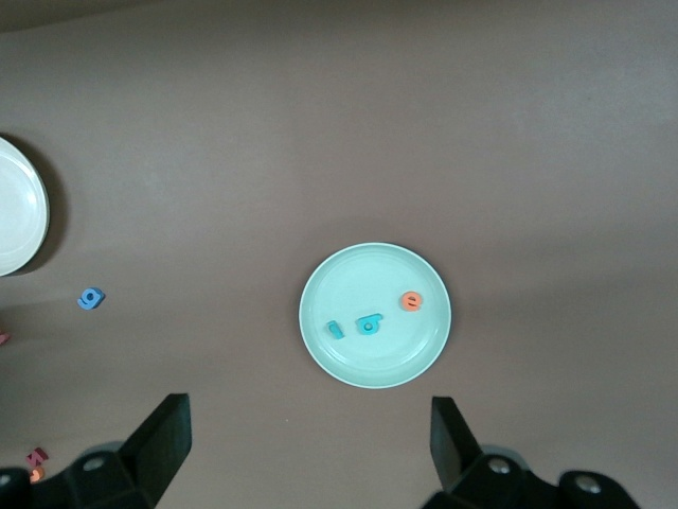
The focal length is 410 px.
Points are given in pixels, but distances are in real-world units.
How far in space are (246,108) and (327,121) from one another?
107 millimetres

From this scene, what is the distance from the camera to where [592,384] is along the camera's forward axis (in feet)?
1.82

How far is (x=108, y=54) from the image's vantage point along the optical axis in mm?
530

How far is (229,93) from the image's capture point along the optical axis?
1.733 ft

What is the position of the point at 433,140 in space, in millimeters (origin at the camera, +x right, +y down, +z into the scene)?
(117, -147, 522)

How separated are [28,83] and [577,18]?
708 mm

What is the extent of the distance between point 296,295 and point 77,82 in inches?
15.92

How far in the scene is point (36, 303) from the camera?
1.927 feet

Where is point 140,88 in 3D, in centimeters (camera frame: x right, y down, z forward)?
(-26.4, -22.0, 53.4)

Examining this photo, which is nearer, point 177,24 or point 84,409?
point 177,24

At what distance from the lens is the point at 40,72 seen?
1.766ft

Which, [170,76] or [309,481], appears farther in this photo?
[309,481]

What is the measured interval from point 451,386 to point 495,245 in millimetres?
204

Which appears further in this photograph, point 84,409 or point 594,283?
point 84,409

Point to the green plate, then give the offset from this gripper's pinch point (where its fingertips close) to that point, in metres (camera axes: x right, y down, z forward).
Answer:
[360, 275], offset (0.036, -0.034, 0.385)

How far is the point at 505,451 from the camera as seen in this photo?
0.58 metres

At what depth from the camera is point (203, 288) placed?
1.868 ft

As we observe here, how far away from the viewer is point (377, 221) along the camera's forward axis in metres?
0.54
